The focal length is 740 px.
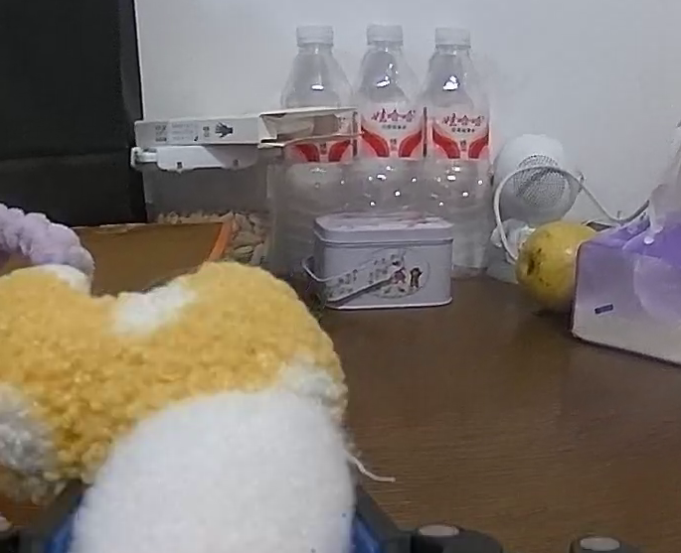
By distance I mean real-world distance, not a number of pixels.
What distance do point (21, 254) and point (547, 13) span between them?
55.4 centimetres

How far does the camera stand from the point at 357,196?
647mm

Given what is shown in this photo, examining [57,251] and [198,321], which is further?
[57,251]

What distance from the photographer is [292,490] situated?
113mm

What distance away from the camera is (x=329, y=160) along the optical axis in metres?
0.631

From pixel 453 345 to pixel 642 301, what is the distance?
13.4cm

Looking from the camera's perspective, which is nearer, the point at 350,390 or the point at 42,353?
the point at 42,353

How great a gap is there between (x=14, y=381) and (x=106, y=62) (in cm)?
44.5

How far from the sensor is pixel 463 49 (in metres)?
0.648

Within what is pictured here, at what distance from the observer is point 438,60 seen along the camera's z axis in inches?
25.84

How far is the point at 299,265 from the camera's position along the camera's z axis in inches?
25.52

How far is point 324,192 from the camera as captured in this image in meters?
0.639

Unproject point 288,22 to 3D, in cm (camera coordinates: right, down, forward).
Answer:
(-4.2, -23.5, 65.5)

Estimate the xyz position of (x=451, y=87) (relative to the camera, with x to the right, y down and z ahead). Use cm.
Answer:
(10.4, -17.0, 65.2)

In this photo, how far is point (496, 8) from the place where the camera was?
67.2 cm

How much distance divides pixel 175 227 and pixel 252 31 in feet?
0.741

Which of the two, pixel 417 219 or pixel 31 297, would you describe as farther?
pixel 417 219

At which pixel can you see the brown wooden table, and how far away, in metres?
(560, 459), 0.334 metres
